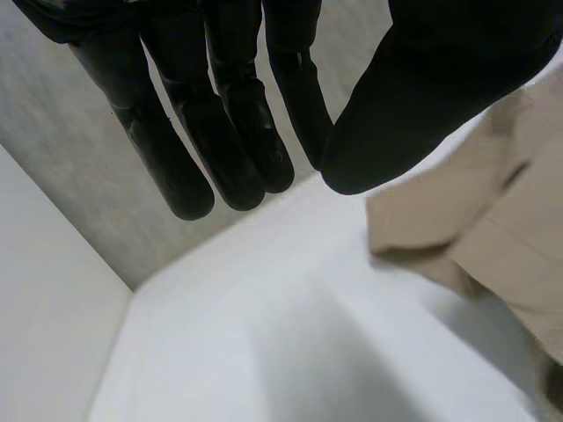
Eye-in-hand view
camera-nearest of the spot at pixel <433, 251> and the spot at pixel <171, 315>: the spot at pixel <433, 251>
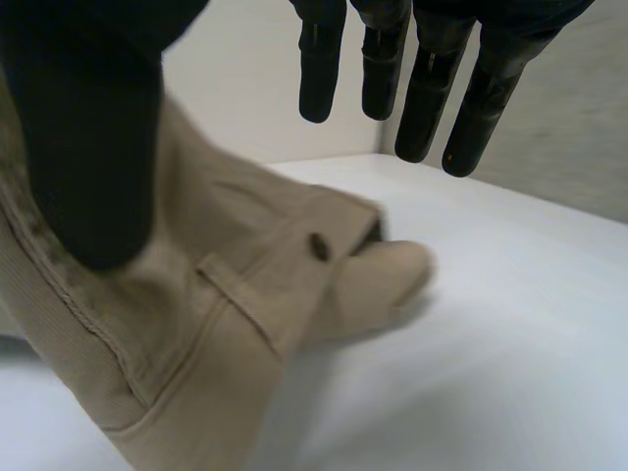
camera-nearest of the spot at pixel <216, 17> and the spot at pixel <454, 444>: the spot at pixel <454, 444>
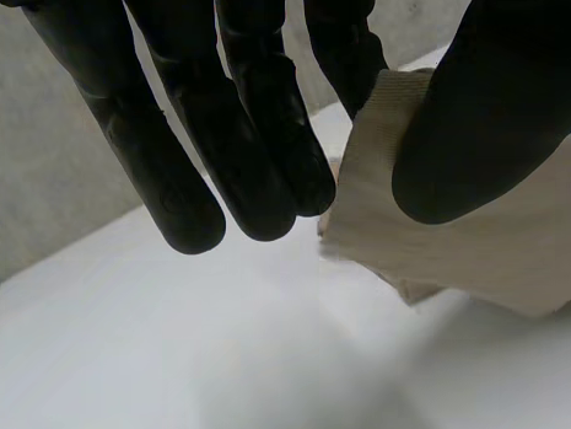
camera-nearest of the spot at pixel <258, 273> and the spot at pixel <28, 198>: the spot at pixel <258, 273>
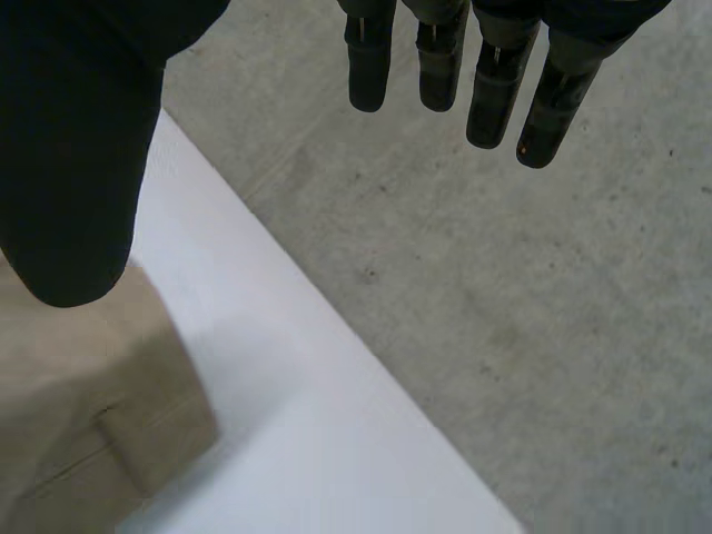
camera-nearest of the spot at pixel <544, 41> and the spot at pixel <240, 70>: the spot at pixel <544, 41>
